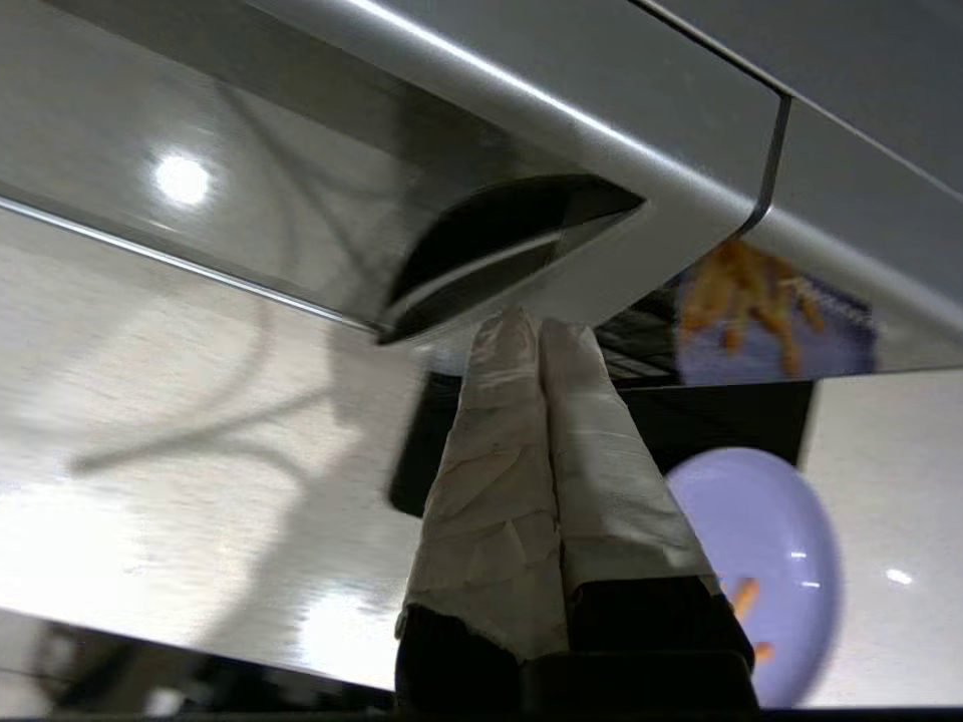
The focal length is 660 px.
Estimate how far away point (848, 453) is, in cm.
56.1
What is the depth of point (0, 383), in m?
0.31
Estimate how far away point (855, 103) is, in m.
0.15
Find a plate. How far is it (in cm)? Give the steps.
Location: (744, 497)
Edge pixels: (725, 449), (819, 670)
Size in the image = sqrt((819 - 725)^2 + (670 - 449)^2) = 240 px
True size ≈ 17.4 cm
Depth = focal length * true size / size in the image = 660 * 17.4 / 240 = 47.8 cm
